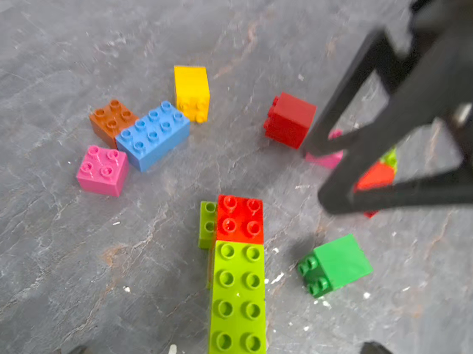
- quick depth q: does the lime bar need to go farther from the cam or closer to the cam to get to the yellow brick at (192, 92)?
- farther
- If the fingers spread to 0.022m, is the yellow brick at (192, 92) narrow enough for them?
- no
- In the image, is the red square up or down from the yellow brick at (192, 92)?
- down
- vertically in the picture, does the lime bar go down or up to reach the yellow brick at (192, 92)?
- up
